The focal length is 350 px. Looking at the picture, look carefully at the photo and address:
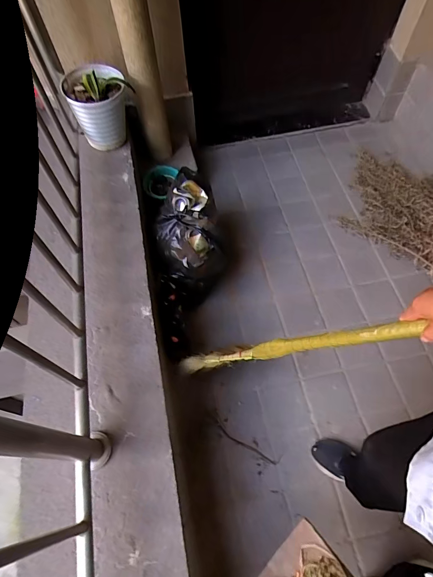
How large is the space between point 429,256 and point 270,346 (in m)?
0.96

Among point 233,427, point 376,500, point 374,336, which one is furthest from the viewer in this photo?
point 233,427

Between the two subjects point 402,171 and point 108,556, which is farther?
point 402,171

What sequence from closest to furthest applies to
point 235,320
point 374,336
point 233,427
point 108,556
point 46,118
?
1. point 374,336
2. point 108,556
3. point 46,118
4. point 233,427
5. point 235,320

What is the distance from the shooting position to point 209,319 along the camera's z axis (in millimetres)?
1338

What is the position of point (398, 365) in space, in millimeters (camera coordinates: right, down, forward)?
(664, 280, 1292)

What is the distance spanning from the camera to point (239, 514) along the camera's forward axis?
1.09m

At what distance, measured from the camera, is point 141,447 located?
87.4 cm

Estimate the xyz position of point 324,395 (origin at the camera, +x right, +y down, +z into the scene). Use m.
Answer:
(0.379, 0.376, 1.247)

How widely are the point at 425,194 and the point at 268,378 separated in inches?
42.21

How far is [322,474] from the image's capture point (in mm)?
1106

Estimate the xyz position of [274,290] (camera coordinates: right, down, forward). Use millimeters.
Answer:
(234, 10, 1426)

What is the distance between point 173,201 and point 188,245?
0.628ft

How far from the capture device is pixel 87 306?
1072 millimetres

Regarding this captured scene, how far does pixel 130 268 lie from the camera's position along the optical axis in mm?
1119

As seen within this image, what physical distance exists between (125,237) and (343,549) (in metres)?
1.15

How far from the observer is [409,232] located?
151.2 cm

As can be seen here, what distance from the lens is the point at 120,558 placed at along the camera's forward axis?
0.78 m

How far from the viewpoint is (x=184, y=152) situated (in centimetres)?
172.2

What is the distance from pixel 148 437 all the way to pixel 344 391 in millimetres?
728

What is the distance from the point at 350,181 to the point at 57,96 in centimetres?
133.4

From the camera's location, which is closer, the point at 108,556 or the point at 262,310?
the point at 108,556

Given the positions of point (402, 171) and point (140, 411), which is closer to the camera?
point (140, 411)
